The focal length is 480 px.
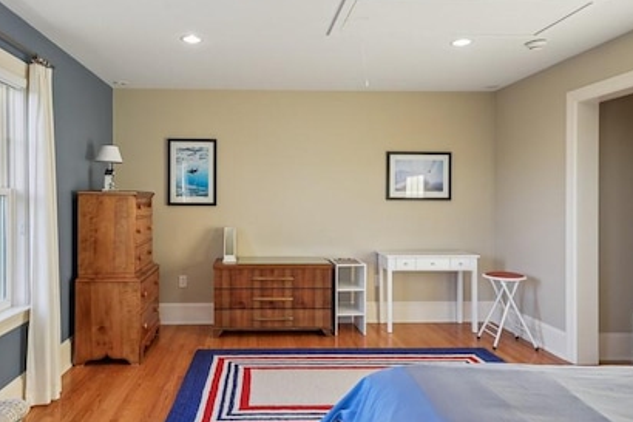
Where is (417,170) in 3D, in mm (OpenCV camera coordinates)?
(1094, -451, 5305)

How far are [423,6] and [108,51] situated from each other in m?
2.39

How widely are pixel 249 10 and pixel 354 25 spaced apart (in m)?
0.72

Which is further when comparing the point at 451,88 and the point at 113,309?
the point at 451,88

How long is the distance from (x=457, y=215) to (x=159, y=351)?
338cm

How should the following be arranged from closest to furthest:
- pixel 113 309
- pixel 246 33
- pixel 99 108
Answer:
pixel 246 33, pixel 113 309, pixel 99 108

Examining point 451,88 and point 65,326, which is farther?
point 451,88

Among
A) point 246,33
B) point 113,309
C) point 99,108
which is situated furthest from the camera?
point 99,108

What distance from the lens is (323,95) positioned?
203 inches

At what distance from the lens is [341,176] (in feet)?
17.2

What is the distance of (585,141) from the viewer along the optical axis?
401 cm

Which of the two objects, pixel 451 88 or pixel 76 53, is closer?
pixel 76 53

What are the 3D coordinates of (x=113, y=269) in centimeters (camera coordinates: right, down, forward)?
(-165, 47, 378)

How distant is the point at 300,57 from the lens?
12.6ft

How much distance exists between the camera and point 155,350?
13.7 ft

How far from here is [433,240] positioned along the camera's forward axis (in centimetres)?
537

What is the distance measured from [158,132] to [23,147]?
199 cm

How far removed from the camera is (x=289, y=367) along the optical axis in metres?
3.84

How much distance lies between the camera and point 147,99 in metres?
4.91

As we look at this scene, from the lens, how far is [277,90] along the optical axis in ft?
16.6

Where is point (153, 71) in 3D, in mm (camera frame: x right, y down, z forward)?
(-1499, -1277, 4204)

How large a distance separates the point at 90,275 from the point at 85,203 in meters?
0.59

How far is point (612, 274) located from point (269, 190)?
10.6 feet
